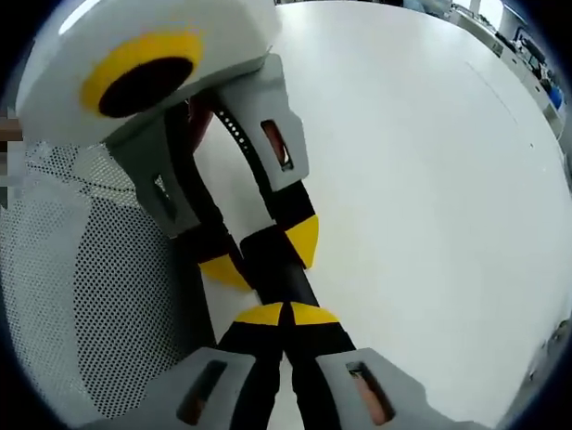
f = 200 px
> How far is the black remote located at (286, 270) from pixel (374, 170) (millimeters)? Number only.
112
> Looking at this photo, what's the depth of pixel (235, 166) (millimeters)? Number only.
181
> Which has the lower depth value, the black remote located at (286, 270) or pixel (374, 170)?
black remote located at (286, 270)
> What depth would a depth sensor at the camera report for pixel (448, 209) (millimeters)? Number only.
135
